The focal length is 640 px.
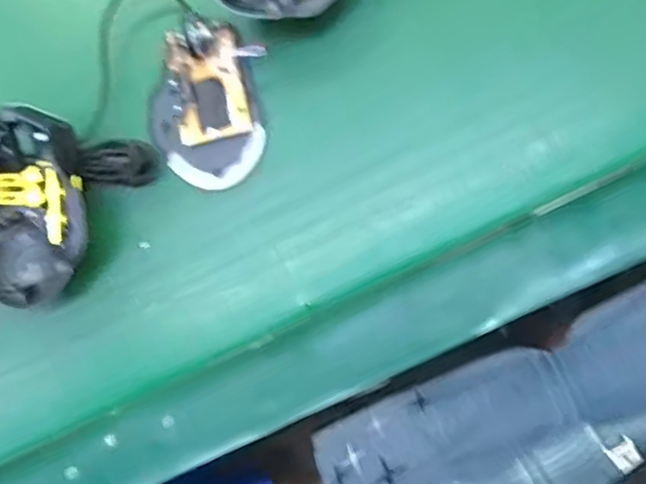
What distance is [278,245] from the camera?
402 mm

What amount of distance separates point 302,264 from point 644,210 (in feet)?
0.68

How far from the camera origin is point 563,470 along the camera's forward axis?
0.39 meters

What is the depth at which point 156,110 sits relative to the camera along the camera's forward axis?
1.371ft

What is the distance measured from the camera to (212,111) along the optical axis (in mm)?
404

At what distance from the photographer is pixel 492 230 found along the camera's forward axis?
382 mm

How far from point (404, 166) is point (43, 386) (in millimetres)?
270

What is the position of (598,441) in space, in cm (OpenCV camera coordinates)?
(16.5, 11.9, 38.5)

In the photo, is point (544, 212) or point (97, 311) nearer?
point (544, 212)

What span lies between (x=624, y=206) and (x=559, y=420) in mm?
158

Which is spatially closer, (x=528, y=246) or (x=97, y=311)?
(x=528, y=246)

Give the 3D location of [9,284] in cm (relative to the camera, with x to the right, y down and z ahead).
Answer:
(-19.6, 2.6, 40.4)

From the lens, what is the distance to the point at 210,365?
0.40 metres

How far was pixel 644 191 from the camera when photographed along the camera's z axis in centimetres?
37.6

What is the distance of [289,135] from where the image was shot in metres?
0.40

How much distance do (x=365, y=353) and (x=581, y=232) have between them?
0.484 ft

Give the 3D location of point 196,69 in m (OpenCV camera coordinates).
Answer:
(-0.082, -0.112, 0.412)

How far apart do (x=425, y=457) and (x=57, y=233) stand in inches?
11.42

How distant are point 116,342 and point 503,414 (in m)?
0.27

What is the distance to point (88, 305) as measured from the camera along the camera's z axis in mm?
418
